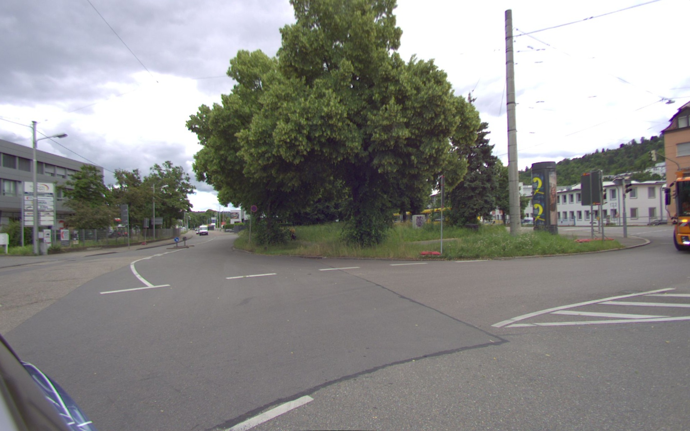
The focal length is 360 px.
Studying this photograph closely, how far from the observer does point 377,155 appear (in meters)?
16.2

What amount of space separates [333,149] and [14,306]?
1135 cm

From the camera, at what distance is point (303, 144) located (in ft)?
46.7

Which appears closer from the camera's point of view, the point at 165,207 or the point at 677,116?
the point at 677,116

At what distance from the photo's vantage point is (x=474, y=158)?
1186 inches

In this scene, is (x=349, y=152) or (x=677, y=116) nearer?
(x=349, y=152)

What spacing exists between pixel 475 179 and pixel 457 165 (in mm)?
13053

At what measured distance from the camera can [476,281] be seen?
888 cm

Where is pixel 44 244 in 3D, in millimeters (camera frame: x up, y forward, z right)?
(-2129, 26322, -21690)

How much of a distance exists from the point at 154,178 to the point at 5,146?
27.1 metres

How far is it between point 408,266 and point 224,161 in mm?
16057

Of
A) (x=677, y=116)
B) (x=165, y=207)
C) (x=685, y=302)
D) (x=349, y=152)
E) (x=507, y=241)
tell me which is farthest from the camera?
(x=165, y=207)

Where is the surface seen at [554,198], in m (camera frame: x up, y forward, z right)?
(1.05, 23.65, 14.17)

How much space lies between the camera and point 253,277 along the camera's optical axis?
11000mm

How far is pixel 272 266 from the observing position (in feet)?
47.5

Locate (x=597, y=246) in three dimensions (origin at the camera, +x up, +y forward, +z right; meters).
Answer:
(-1.36, 15.51, 11.16)

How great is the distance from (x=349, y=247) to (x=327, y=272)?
5811 millimetres

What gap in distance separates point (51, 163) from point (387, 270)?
6102cm

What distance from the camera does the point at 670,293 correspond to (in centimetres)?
685

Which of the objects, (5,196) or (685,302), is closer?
(685,302)

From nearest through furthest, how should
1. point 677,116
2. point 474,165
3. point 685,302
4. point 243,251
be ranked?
point 685,302 → point 243,251 → point 474,165 → point 677,116

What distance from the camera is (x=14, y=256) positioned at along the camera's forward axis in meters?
24.4

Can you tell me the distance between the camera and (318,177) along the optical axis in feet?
81.4
